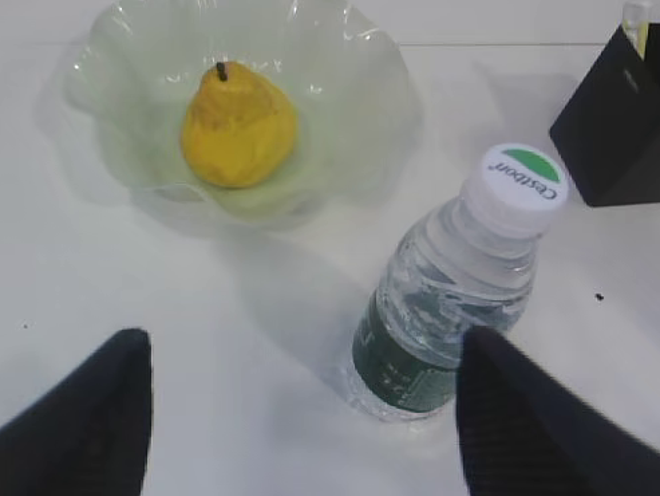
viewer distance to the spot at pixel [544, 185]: 9.0 inches
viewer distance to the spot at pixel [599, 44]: 22.6 inches
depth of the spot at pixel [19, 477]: 2.9 inches
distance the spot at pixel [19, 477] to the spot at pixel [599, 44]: 23.7 inches
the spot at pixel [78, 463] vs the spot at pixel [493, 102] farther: the spot at pixel [493, 102]
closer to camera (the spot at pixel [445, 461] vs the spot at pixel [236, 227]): the spot at pixel [445, 461]
